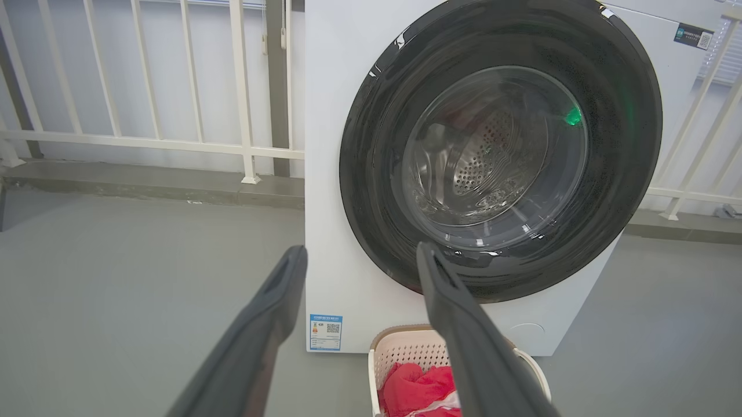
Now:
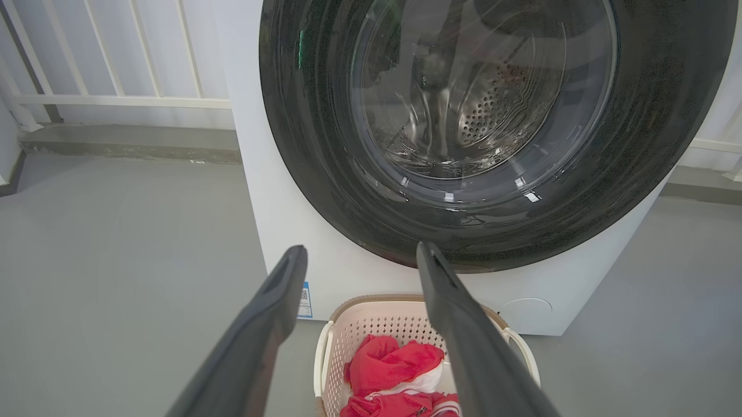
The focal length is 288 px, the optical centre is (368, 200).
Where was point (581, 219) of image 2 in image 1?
[570, 253]
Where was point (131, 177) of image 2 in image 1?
[124, 217]
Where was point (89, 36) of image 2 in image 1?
[94, 78]
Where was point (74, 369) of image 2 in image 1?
out of view
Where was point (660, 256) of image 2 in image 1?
[619, 284]
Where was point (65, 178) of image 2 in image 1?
[50, 216]
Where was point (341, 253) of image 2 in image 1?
[375, 288]
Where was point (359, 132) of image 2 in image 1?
[404, 187]
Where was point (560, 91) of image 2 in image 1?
[549, 160]
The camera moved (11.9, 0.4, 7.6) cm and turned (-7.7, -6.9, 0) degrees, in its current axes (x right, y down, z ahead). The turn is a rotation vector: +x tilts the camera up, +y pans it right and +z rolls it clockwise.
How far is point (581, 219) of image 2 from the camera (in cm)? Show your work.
In image 1: (570, 253)
Lens distortion: small
Corrected for the turn = (570, 253) rotated by (7.7, 6.9, 0) degrees = (623, 217)
Shift in x = 623 − 581 = 42 px
Pixels from centre = 623 − 368 = 255 px
Depth = (focal length × move right − pixels from centre × move ahead) / shift = (288 × 11.9 − 255 × 7.6) / 42 = (3427.2 − 1938) / 42 = 1489.2 / 42 = 35.5 cm
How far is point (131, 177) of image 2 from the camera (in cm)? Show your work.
In image 1: (124, 217)
Lens distortion: small
Corrected for the turn = (124, 217) rotated by (7.7, 6.9, 0) degrees = (178, 178)
Shift in x = 178 − 131 = 47 px
Pixels from centre = 178 − 368 = -190 px
Depth = (focal length × move right − pixels from centre × move ahead) / shift = (288 × 11.9 − (-190) × 7.6) / 47 = (3427.2 − (-1444)) / 47 = 4871.2 / 47 = 103.6 cm
